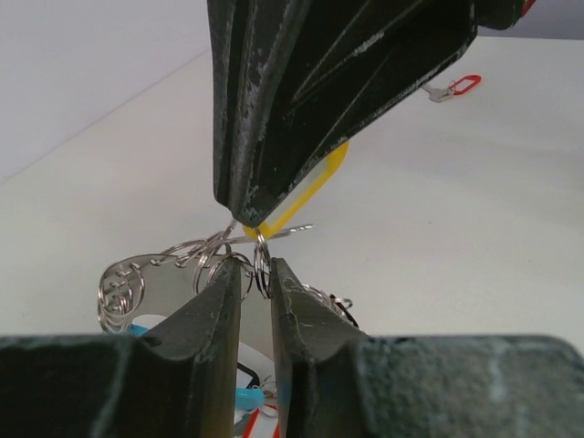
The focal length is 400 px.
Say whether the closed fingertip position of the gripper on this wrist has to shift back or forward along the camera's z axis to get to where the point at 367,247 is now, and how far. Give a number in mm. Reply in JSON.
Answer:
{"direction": "forward", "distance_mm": 196}

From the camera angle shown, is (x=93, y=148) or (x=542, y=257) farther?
(x=93, y=148)

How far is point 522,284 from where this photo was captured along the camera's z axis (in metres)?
0.297

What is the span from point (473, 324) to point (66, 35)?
63.4cm

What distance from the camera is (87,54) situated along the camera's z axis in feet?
1.916

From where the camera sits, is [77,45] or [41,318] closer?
[41,318]

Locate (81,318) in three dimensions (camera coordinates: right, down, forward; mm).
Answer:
(-191, 90, 341)

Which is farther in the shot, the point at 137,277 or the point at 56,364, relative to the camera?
the point at 137,277

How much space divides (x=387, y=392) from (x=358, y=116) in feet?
0.299

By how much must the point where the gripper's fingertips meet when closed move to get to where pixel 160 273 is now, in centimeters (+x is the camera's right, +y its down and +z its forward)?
(-3.6, 0.2, -0.3)

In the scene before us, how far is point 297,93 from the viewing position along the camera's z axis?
9.6cm

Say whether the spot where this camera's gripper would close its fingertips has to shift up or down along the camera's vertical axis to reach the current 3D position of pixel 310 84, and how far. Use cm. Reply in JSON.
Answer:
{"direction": "up", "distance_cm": 5.1}

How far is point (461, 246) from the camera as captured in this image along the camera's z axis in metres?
0.330

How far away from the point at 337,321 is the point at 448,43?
0.079m

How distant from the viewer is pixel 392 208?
373 millimetres

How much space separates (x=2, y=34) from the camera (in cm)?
49.0

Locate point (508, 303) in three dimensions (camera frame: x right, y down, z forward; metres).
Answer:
(0.151, 0.059, 0.287)

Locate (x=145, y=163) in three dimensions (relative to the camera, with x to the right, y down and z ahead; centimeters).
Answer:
(-19.6, -7.4, 51.0)

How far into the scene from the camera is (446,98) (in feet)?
1.604

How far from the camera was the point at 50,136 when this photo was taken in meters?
0.577

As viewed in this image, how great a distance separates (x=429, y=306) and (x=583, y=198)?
170mm

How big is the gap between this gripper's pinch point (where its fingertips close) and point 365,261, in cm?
20.2

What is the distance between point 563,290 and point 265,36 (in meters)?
0.296

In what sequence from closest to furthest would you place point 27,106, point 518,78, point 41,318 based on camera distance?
point 41,318 → point 518,78 → point 27,106

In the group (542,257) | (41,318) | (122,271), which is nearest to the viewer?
(122,271)

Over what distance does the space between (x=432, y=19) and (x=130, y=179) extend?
45.5 cm

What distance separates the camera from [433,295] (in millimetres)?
301
